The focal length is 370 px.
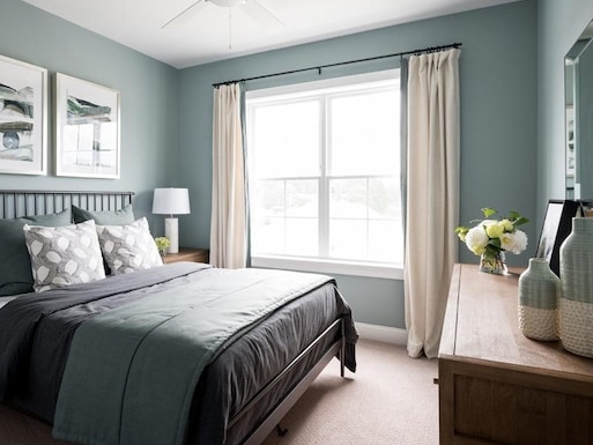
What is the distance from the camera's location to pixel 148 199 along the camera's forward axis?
405cm

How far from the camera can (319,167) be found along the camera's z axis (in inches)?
148

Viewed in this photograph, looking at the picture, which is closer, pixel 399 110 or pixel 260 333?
pixel 260 333

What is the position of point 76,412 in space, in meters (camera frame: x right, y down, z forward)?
(-0.91, 0.78, 1.58)

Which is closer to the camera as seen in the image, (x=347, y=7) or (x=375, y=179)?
(x=347, y=7)

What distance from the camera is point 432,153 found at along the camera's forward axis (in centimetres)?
307

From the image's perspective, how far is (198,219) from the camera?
433 cm

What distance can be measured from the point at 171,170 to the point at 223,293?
2610 mm

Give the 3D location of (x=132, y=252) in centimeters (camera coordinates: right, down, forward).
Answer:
(-125, 23, 285)

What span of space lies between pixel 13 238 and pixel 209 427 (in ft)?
6.31

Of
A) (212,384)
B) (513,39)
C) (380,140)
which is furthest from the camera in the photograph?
(380,140)

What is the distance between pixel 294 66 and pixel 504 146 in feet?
6.82

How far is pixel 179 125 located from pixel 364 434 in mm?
3683

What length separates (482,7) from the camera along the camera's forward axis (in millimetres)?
2955

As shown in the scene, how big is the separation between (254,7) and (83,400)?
2.32 metres

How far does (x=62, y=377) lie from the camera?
1.67 m

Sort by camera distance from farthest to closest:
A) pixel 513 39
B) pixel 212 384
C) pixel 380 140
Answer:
pixel 380 140, pixel 513 39, pixel 212 384

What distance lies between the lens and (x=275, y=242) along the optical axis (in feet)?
13.3

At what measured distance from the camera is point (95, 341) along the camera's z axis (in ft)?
5.27

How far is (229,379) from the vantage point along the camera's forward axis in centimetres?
145

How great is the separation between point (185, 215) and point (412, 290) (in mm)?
2686

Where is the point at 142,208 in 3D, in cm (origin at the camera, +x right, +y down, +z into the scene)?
(-165, -15, 399)

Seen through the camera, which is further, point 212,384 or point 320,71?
point 320,71
